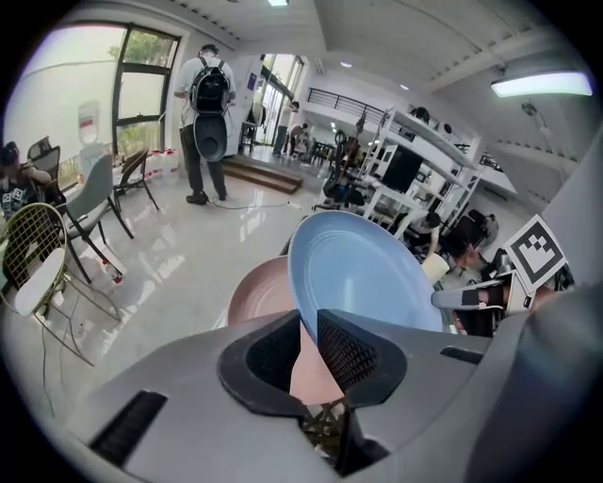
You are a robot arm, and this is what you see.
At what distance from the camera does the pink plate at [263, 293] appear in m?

Maybe 0.24 metres.

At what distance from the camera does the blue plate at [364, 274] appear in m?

Maybe 0.18 metres.

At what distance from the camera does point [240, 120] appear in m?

Maybe 2.47 metres.

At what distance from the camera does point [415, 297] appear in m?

Maybe 0.18 metres.

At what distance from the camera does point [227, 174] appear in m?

Maybe 2.36 metres.

